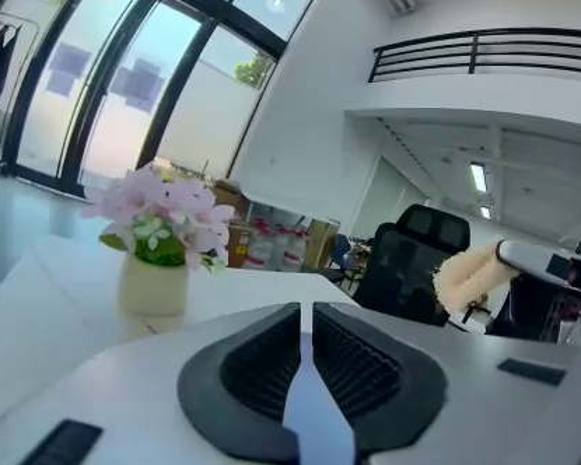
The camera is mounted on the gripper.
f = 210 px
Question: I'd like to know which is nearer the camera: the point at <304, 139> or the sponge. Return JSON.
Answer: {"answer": "sponge"}

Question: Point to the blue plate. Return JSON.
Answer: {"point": null}

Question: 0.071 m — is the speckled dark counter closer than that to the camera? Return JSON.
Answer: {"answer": null}

